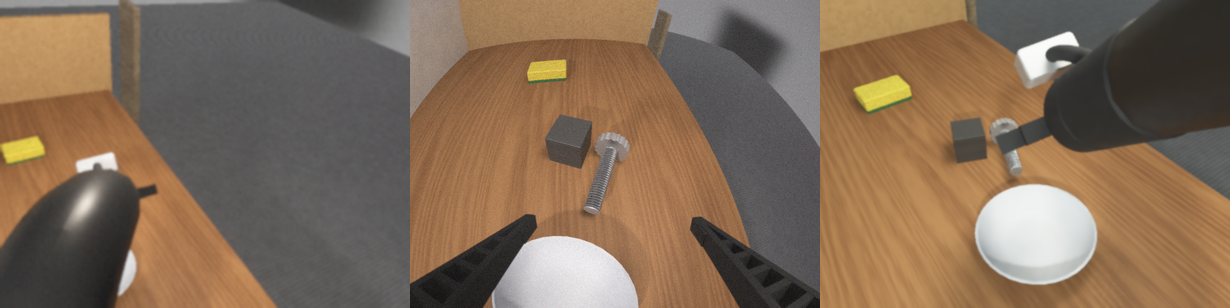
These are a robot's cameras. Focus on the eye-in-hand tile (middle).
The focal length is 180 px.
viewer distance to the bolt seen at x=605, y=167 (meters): 0.226
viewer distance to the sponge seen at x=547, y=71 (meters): 0.360
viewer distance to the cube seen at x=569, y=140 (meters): 0.224
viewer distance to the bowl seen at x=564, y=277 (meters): 0.166
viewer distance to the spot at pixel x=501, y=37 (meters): 0.506
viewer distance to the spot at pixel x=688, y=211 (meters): 0.240
